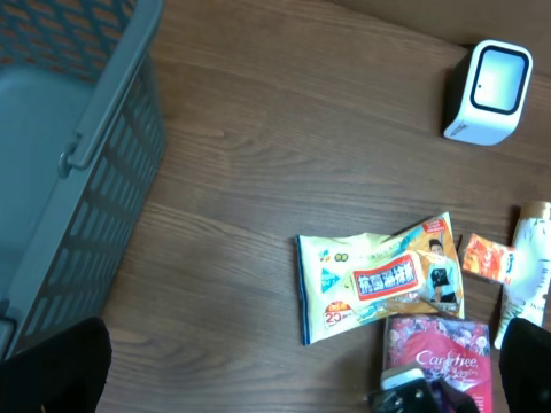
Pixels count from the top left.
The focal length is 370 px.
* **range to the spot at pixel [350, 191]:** 20.6 inches
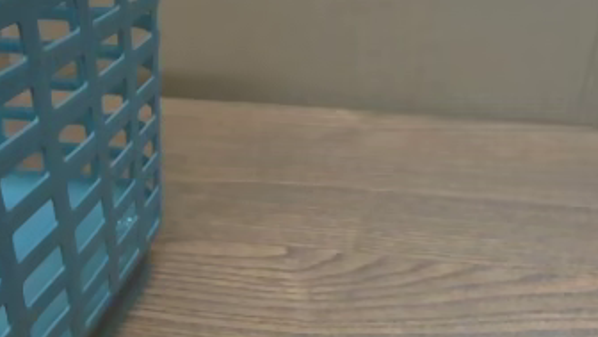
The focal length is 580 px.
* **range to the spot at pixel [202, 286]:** 14.8 inches
